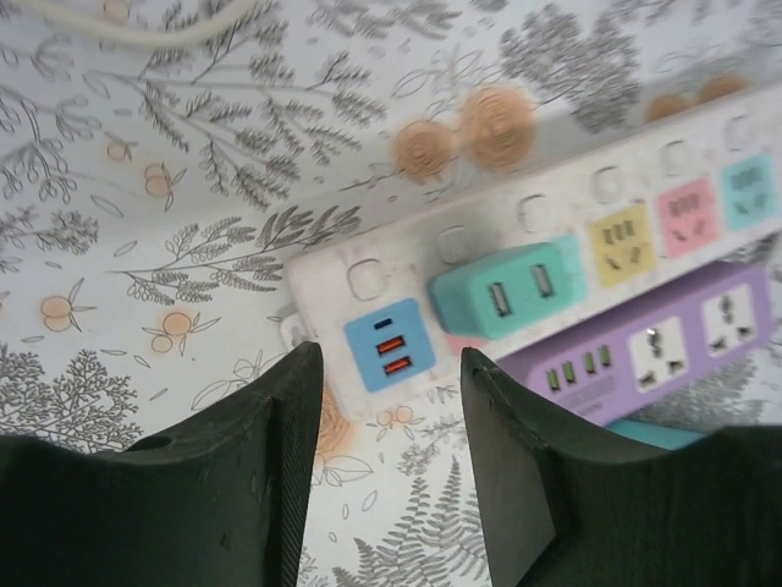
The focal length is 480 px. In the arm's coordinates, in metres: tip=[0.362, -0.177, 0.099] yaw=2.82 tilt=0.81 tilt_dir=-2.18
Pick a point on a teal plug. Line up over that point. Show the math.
Teal plug: at (504, 292)
Where the gripper would land: (353, 326)
Offset right in the picture ≈ 0.045 m
Offset up in the picture ≈ 0.017 m
Picture right, in the arm's axes = (cos(yaw), sin(yaw)) = (cos(2.82), sin(2.82)) = (-0.949, 0.316)
Picture up, in the arm's axes = (-sin(yaw), cos(yaw)) = (-0.316, -0.949)
Move = offset right × picture right + offset up × picture up = 0.045 × (-0.949, 0.316) + 0.017 × (-0.316, -0.949) = (-0.048, -0.002) m
Goal = tip + move = (0.362, -0.177) + (-0.048, -0.002) = (0.314, -0.179) m
Length of the move = √((-0.048)² + (-0.002)²) = 0.048 m
Lined up already (within 0.02 m)? 0.048 ≥ 0.02, so no
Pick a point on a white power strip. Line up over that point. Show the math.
White power strip: at (682, 192)
Where the gripper would land: (353, 326)
Offset right in the picture ≈ 0.169 m
Offset up in the picture ≈ 0.062 m
Picture right, in the arm's axes = (cos(yaw), sin(yaw)) = (cos(2.82), sin(2.82)) = (-0.949, 0.316)
Picture up, in the arm's axes = (-sin(yaw), cos(yaw)) = (-0.316, -0.949)
Move = offset right × picture right + offset up × picture up = 0.169 × (-0.949, 0.316) + 0.062 × (-0.316, -0.949) = (-0.180, -0.005) m
Goal = tip + move = (0.362, -0.177) + (-0.180, -0.005) = (0.182, -0.182) m
Length of the move = √((-0.180)² + (-0.005)²) = 0.180 m
Lined up already (within 0.02 m)? 0.180 ≥ 0.02, so no
